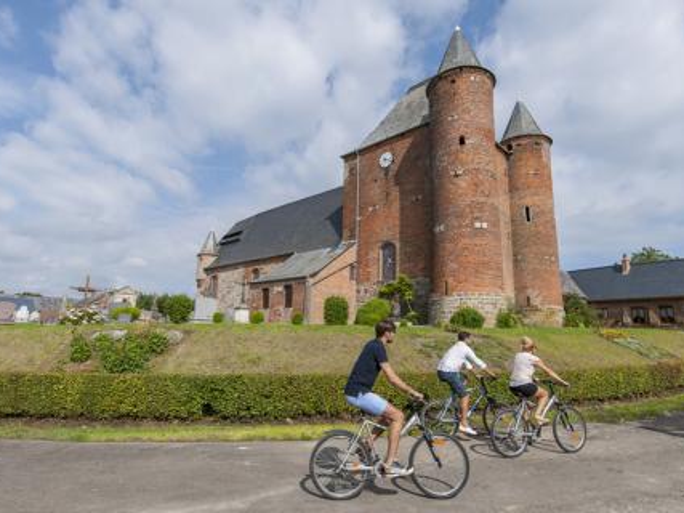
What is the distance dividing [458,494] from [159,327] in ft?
41.8

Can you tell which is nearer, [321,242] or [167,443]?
[167,443]

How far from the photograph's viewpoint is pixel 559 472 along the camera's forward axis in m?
6.92

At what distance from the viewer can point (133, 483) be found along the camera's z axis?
6214 mm

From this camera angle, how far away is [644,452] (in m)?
8.14

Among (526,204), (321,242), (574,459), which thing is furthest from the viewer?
(321,242)

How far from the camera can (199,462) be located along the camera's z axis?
7.26 m

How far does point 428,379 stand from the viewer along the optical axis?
11.5m

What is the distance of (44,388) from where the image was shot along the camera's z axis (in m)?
10.9

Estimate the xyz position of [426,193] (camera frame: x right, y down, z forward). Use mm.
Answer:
(5163, -3885, 28075)

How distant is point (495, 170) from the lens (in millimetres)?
26329

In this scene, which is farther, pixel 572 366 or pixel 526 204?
pixel 526 204

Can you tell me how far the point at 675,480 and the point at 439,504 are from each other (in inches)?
147

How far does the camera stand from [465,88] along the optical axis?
26.0 meters

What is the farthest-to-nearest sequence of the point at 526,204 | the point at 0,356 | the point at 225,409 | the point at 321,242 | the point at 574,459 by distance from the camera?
1. the point at 321,242
2. the point at 526,204
3. the point at 0,356
4. the point at 225,409
5. the point at 574,459

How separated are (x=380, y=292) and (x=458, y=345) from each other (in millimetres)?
19000

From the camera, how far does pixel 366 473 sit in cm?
575

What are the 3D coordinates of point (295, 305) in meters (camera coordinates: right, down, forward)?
(-2.98, 3.10, 28.69)

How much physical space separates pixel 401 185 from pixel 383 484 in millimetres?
24759

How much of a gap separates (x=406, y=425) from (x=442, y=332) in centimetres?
1247

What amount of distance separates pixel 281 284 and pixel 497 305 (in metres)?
13.7

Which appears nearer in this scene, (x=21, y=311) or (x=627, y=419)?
(x=627, y=419)

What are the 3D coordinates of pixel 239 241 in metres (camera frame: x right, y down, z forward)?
(-10.47, -1.56, 45.70)
